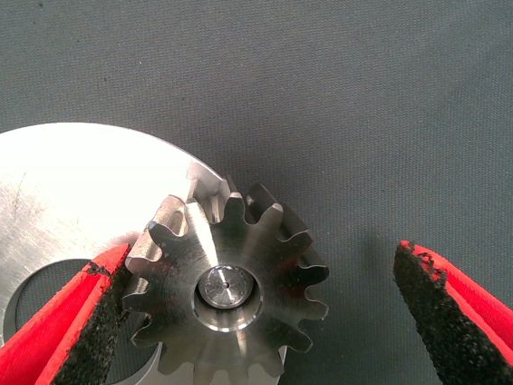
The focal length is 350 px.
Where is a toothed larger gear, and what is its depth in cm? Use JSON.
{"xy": [226, 291], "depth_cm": 8.3}
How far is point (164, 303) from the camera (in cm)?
8.0
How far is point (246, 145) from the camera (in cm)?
11.9
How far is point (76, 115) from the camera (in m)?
0.11
